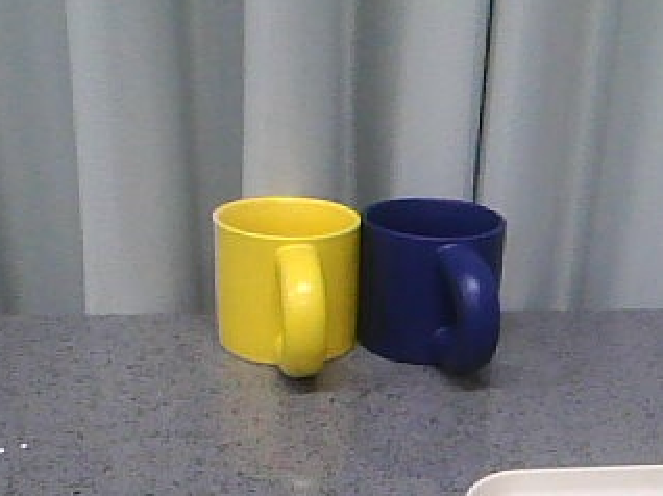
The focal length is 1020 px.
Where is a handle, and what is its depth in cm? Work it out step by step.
Location: (299, 353)
Edges: (301, 244), (301, 376)
Span in pixels = 376 - 244 = 132 px
Real span ≈ 7.4 cm
Depth = focal length * real span / span in pixels = 1020 * 7.4 / 132 = 57.2 cm
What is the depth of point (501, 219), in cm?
63.4
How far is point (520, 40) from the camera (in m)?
0.626
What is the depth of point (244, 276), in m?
0.601
